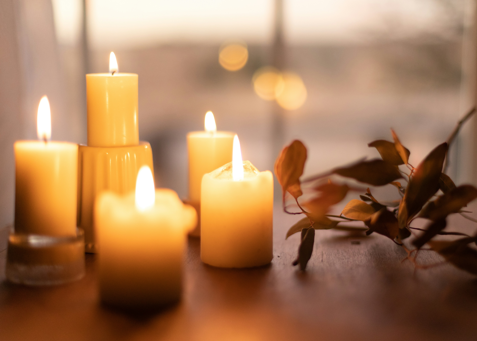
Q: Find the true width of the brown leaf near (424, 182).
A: About 2.6 cm across.
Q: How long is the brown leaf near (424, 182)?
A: Best guess, 8.7 cm.
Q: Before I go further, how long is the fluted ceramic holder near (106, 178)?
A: Roughly 10.9 cm.
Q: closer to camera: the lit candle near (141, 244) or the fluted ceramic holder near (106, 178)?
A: The lit candle is closest.
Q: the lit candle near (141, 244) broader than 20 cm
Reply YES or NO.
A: NO.
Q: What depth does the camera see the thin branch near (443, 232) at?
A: The camera is 64.9 cm from the thin branch near (443, 232).
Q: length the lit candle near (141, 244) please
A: I'd put the lit candle near (141, 244) at 11.6 cm.
